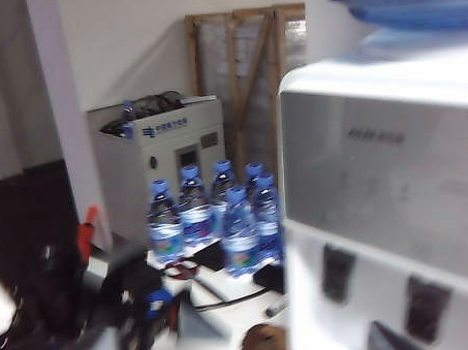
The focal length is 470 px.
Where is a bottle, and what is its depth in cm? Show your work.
Position in the image: (240, 229)
Edge pixels: (240, 186), (240, 275)
Size in pixels = 275 − 186 = 89 px
Physical size ≈ 16.4 cm
Depth = focal length × physical size ÷ size in pixels = 470 × 16.4 ÷ 89 = 86.6 cm
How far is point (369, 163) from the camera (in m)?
0.443
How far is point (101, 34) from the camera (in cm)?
223.5
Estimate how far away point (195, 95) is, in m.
2.786
